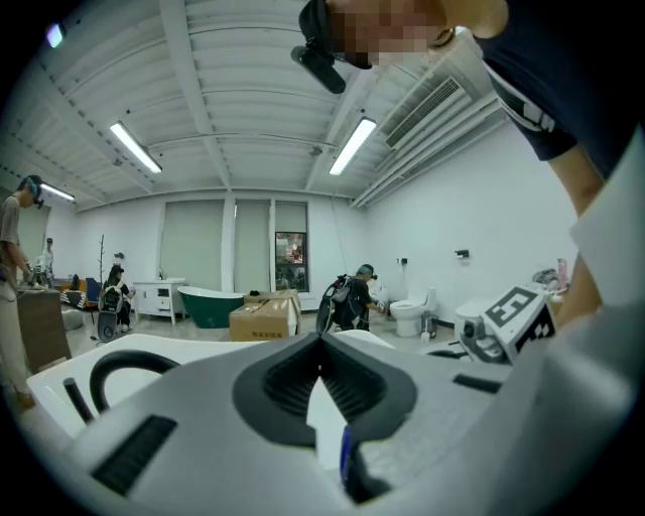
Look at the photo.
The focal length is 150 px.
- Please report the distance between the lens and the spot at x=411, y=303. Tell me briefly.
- The depth of the spot at x=411, y=303 is 2.01 m.
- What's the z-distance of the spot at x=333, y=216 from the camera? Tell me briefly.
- The spot at x=333, y=216 lies at roughly 3.66 m from the camera.
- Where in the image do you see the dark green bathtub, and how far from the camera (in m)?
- x=211, y=303, 2.08 m
